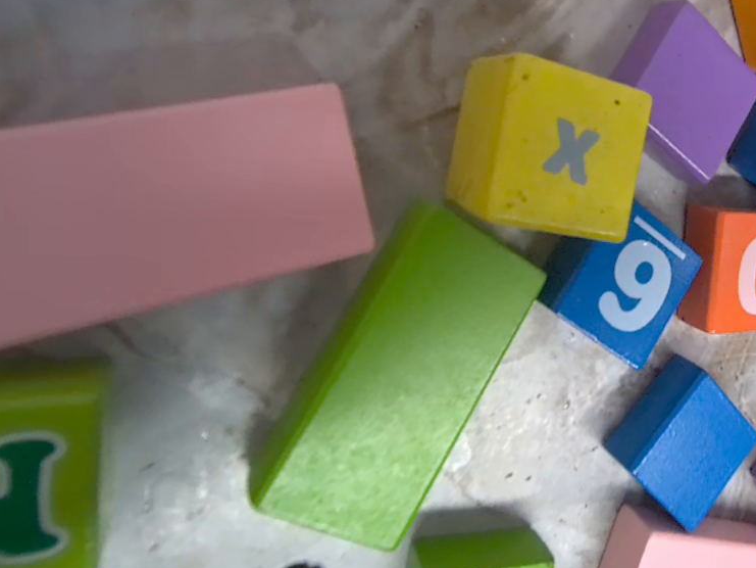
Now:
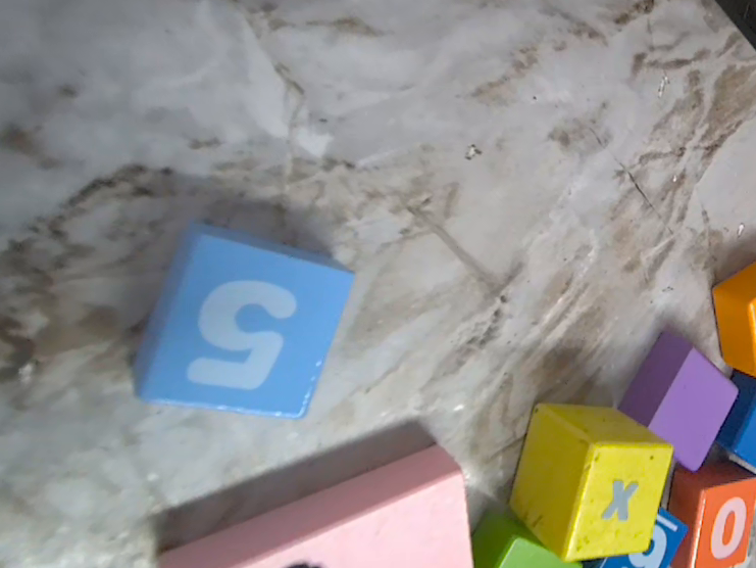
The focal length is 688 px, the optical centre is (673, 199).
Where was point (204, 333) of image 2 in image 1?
out of view
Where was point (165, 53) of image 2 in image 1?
out of view
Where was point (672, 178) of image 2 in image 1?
out of view
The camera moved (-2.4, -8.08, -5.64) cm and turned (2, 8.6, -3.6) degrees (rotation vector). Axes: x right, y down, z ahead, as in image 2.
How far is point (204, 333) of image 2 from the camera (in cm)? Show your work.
Match in image 1: out of view, so can't triangulate
Depth by eye ≈ 12.9 cm
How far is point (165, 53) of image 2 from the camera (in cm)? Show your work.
Match in image 1: out of view, so can't triangulate
Depth by eye ≈ 13.3 cm
